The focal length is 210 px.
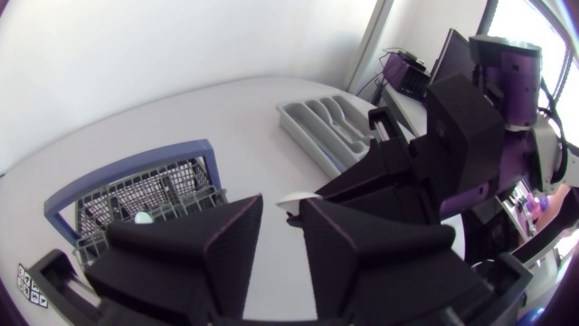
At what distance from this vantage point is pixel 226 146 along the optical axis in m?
0.482

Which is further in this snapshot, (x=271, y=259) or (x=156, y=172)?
(x=271, y=259)

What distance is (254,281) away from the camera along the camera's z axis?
0.283m

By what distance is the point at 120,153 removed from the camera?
0.383 meters

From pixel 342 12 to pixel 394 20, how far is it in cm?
83.4

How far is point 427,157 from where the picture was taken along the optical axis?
0.101 meters

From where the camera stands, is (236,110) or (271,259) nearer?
(271,259)

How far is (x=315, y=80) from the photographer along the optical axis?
1.078 metres

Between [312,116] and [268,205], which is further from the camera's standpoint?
[312,116]

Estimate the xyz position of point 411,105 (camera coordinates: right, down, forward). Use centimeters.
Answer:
(77.7, -25.2, 103.1)

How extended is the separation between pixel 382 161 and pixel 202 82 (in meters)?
0.666

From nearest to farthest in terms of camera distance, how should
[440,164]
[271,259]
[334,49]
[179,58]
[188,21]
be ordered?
1. [440,164]
2. [271,259]
3. [188,21]
4. [179,58]
5. [334,49]

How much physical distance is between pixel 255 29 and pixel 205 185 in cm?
59.5

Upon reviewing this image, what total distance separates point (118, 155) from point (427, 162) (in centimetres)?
54.9

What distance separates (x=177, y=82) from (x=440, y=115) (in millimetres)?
678

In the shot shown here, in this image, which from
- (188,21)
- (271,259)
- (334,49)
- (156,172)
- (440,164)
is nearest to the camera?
(440,164)

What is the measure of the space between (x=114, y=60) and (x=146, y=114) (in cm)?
19.1

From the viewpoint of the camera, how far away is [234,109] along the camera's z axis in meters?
0.594

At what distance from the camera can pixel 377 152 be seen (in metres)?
0.124

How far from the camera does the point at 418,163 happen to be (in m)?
0.105

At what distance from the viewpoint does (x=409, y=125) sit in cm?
88.9

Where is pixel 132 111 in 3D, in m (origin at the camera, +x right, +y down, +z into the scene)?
(-0.441, -0.107, 0.488)

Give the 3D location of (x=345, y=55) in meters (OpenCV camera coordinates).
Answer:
(0.385, -0.551, 1.101)
